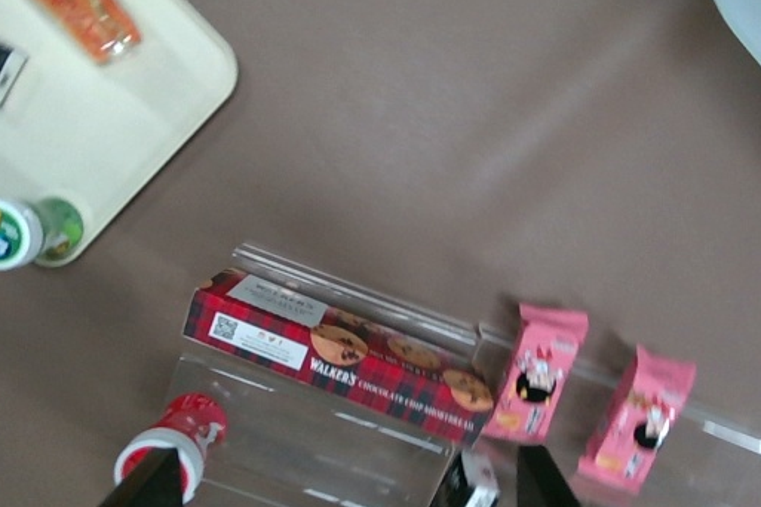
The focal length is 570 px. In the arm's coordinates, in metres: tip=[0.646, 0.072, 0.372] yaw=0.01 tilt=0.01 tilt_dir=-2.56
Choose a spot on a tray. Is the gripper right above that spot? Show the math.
Tray: at (132, 138)
Going straight down, the gripper lands at: (386, 258)
Offset right in the image: about -0.225 m
Offset up in the image: about 0.115 m
Image right, in the arm's axes = (cos(yaw), sin(yaw)) = (cos(0.01), sin(0.01)) = (1.000, 0.010)
Image up, in the arm's axes = (-sin(yaw), cos(yaw)) = (-0.010, 1.000)
Move = offset right * image right + offset up * image up = -0.225 * (1.000, 0.010) + 0.115 * (-0.010, 1.000) = (-0.226, 0.113) m
Goal = tip + move = (0.646, 0.072) + (-0.226, 0.113) = (0.420, 0.185) m
Length of the move = sqrt((-0.226)^2 + 0.113^2) = 0.253 m
Lined up (within 0.02 m)? 0.253 >= 0.02, so no
